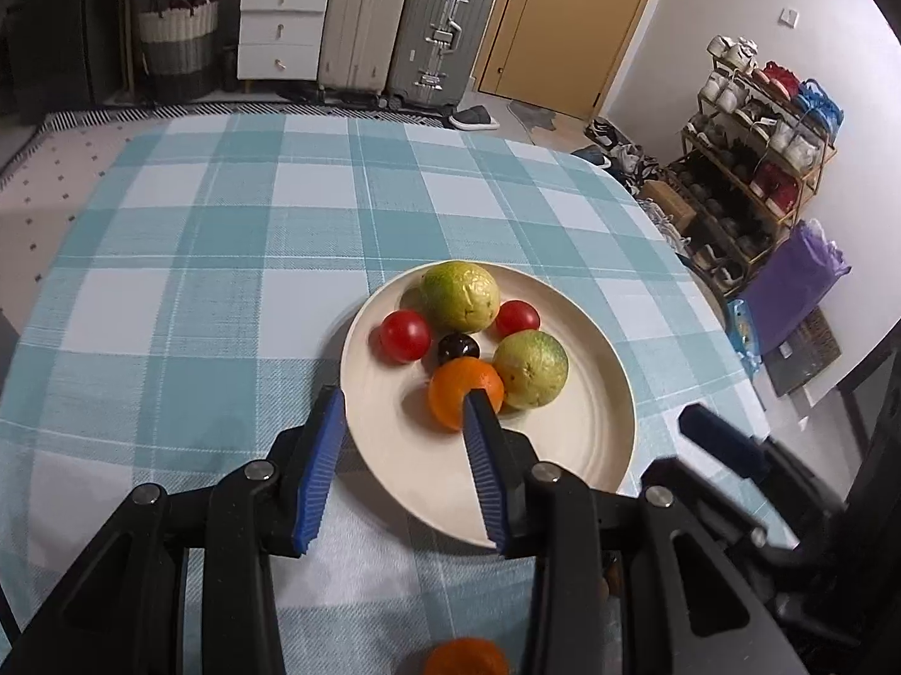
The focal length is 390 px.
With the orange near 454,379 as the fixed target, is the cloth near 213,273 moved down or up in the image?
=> down
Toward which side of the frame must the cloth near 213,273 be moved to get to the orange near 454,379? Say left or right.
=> right
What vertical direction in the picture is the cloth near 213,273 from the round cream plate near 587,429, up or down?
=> up
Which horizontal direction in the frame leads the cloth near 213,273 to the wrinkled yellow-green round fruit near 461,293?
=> right
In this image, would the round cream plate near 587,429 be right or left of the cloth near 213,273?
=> right
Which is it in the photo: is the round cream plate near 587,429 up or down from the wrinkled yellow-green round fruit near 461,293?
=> down
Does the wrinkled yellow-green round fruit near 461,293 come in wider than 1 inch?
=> yes
